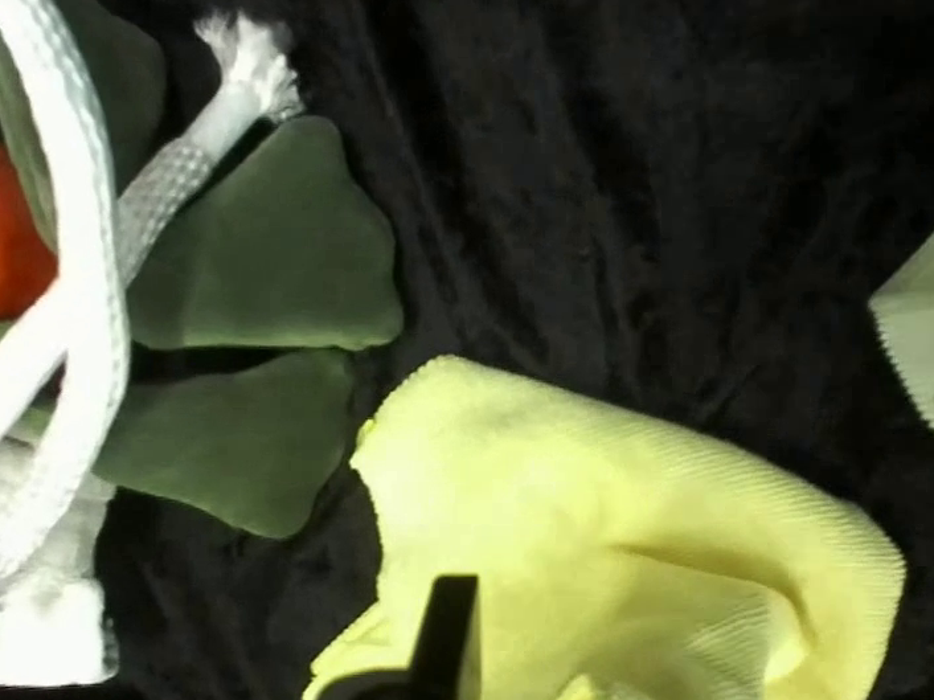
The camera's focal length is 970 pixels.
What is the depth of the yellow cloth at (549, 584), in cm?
28.9
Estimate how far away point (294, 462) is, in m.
0.30
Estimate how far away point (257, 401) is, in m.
0.28
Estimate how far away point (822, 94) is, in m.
0.25
